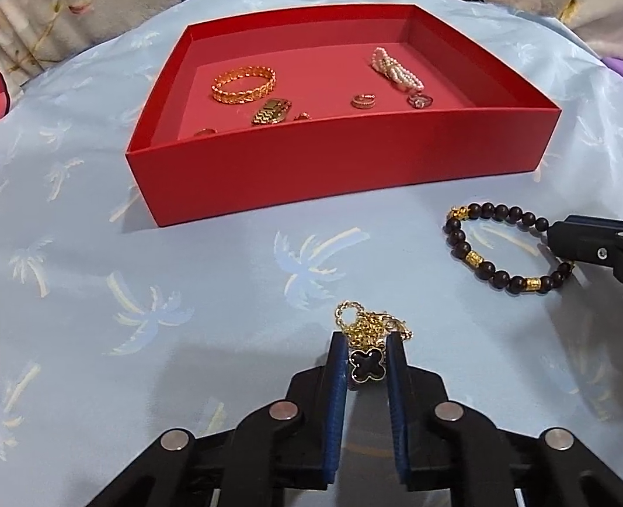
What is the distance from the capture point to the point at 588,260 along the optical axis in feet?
0.418

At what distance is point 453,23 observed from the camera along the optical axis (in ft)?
1.149

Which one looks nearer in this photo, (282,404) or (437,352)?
(282,404)

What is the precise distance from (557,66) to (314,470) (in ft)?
1.595

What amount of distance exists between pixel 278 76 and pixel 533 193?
0.232m

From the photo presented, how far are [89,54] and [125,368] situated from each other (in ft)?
1.521

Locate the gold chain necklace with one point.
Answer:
(366,331)

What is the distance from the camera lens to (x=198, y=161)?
158 millimetres

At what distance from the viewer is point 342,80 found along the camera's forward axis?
0.281 m

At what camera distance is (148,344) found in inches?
5.47

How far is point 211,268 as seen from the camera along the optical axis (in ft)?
0.537

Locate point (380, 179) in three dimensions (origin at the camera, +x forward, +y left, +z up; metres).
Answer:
(0.187, -0.037, 0.040)

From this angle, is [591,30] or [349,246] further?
[591,30]

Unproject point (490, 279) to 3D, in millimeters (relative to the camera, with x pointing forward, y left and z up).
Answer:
(150, -82, -12)

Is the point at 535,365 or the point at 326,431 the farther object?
the point at 535,365

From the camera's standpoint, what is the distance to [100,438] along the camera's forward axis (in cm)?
11.1

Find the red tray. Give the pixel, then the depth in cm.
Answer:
(343, 173), 17.9 cm

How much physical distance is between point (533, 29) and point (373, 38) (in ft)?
0.781

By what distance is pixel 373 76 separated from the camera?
0.939 feet
